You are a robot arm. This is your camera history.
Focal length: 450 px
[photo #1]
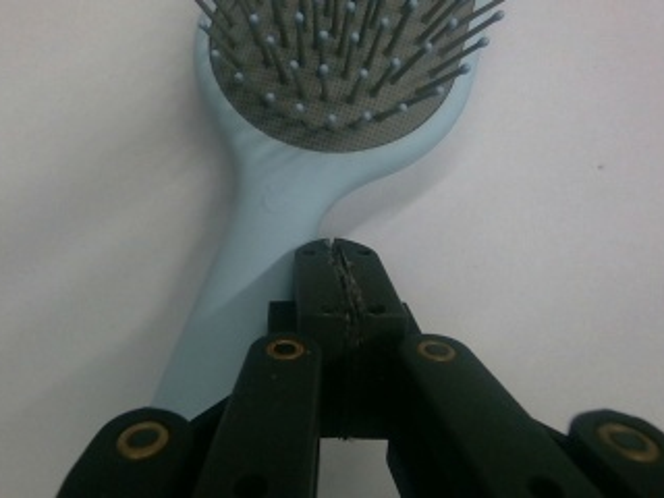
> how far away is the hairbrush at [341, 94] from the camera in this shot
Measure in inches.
about 3.7 inches
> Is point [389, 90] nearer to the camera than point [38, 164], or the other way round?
point [389, 90]
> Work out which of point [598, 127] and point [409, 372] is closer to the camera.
point [409, 372]
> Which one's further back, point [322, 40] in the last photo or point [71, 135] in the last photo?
point [71, 135] in the last photo
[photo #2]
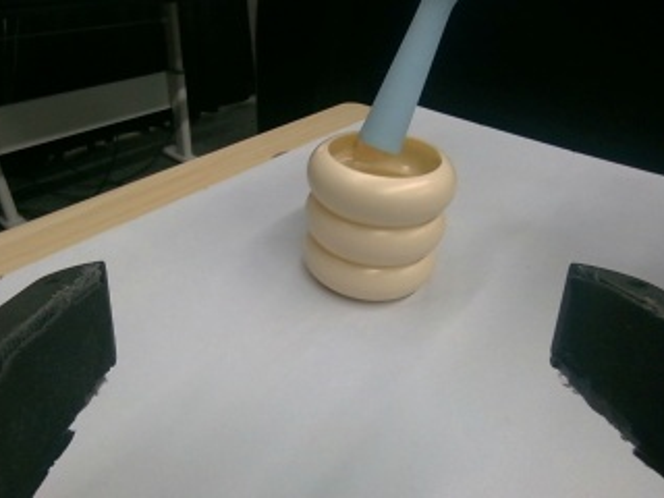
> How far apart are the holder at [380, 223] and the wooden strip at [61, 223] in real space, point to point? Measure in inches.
about 12.5 inches
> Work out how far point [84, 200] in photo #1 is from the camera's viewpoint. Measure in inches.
about 4.7 inches
